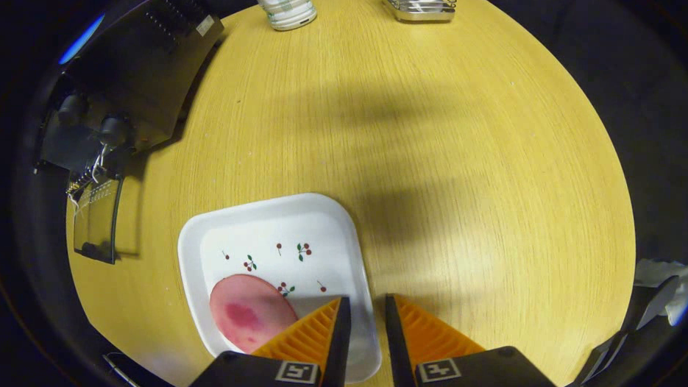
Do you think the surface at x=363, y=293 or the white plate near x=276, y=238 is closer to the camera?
The surface at x=363, y=293
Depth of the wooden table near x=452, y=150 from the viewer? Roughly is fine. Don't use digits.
One hundred sixty-eight millimetres
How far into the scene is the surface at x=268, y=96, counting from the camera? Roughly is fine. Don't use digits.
Two hundred eleven millimetres
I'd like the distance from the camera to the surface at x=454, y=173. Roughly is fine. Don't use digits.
One hundred sixty-four millimetres
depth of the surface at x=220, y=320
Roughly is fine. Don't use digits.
One hundred sixty-six millimetres
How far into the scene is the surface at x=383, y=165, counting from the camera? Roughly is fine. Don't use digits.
One hundred seventy-five millimetres
